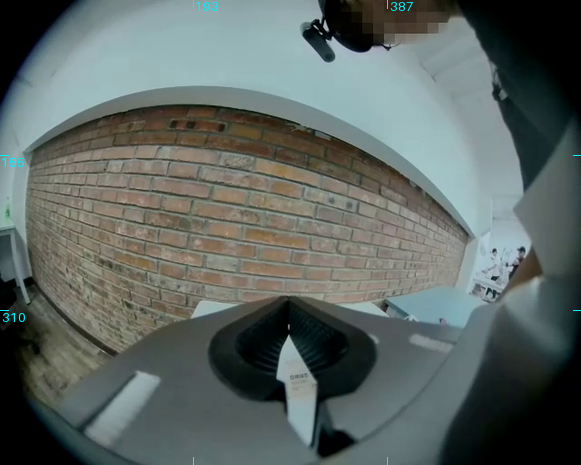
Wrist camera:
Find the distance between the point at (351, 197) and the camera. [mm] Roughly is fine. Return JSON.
{"value_mm": 515}
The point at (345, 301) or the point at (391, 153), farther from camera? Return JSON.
{"value": "point at (345, 301)"}
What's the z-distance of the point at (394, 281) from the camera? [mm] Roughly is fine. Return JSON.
{"value_mm": 657}
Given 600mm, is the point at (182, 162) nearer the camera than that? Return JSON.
{"value": true}
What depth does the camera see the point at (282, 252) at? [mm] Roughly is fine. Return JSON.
{"value_mm": 477}
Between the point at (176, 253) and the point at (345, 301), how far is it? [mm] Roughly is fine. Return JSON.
{"value_mm": 719}
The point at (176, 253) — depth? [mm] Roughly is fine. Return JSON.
{"value_mm": 389}
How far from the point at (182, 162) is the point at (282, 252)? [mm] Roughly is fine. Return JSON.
{"value_mm": 465}
